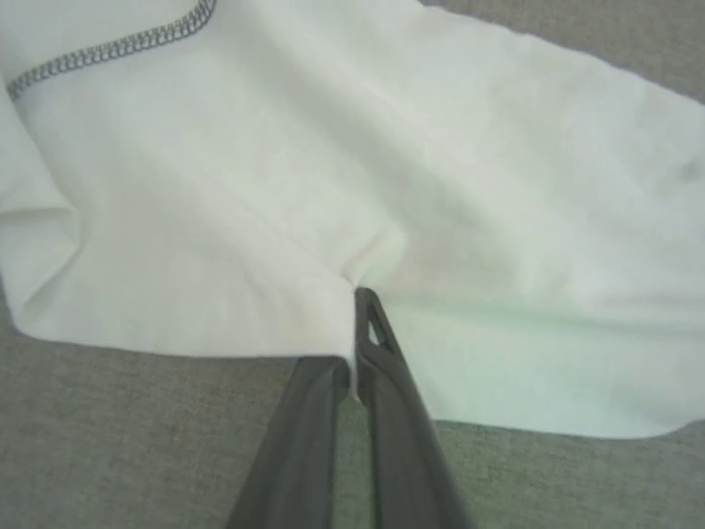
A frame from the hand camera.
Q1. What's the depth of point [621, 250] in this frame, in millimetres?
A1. 111 millimetres.

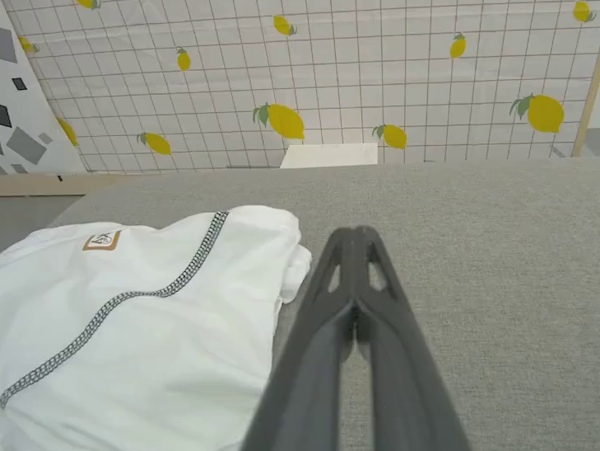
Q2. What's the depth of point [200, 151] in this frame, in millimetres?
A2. 1028 millimetres.

